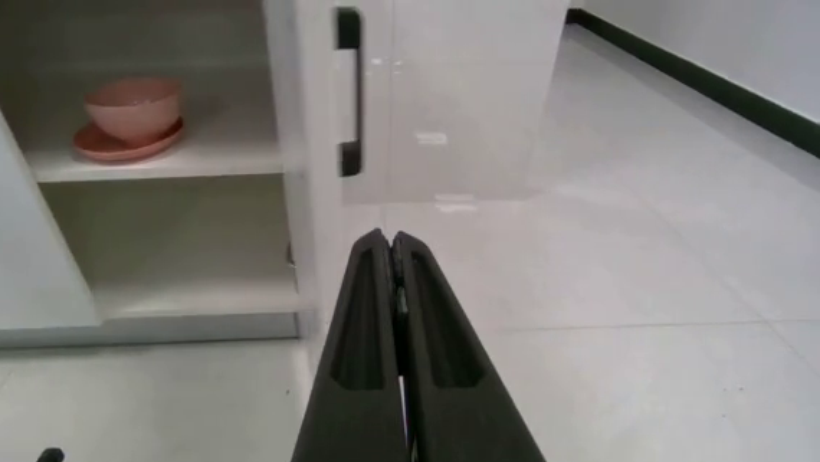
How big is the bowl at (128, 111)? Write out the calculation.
Actual size: about 12.9 cm
Edge pixels: (87, 111), (179, 111)
Size in pixels = 179 - 87 = 92 px
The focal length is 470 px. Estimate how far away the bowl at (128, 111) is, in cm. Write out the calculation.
Distance from the camera = focal length * actual size / size in pixels = 470 * 12.9 / 92 = 65.9 cm
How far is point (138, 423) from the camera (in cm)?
81.6
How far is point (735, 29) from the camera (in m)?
1.70
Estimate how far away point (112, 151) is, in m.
0.69
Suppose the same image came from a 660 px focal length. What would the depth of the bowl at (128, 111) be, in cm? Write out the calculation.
Distance from the camera = focal length * actual size / size in pixels = 660 * 12.9 / 92 = 92.5 cm
